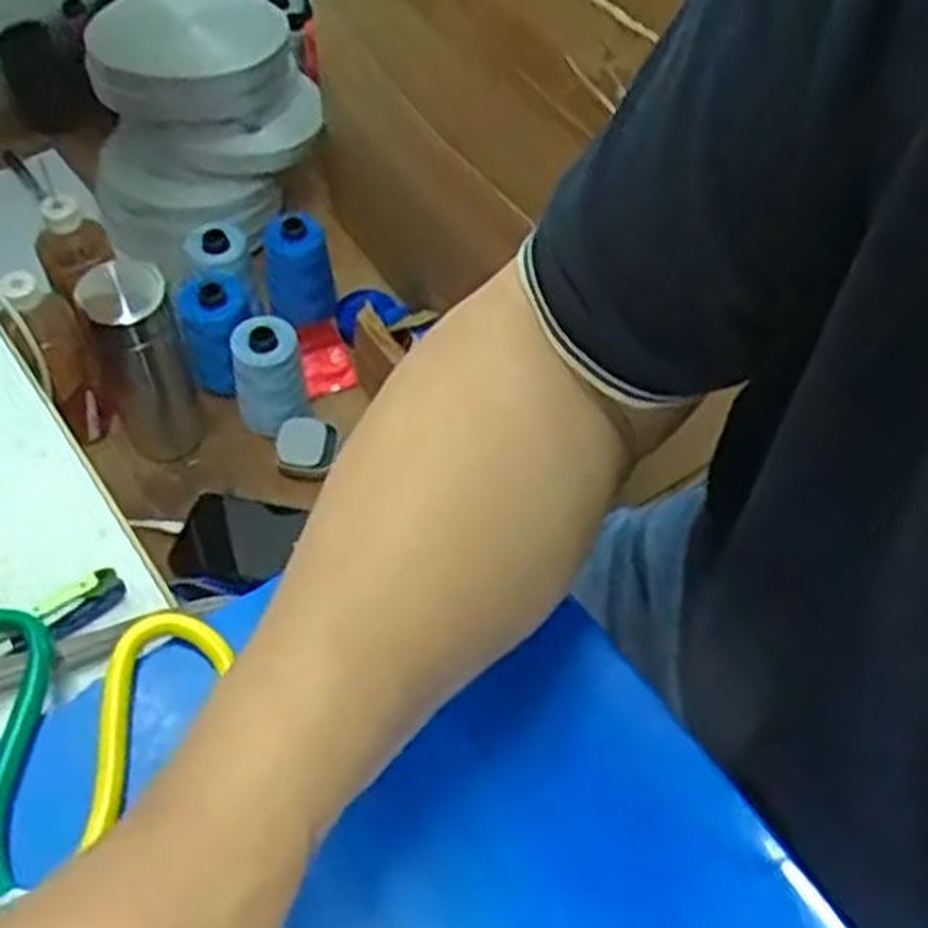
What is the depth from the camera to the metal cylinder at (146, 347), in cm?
87.1
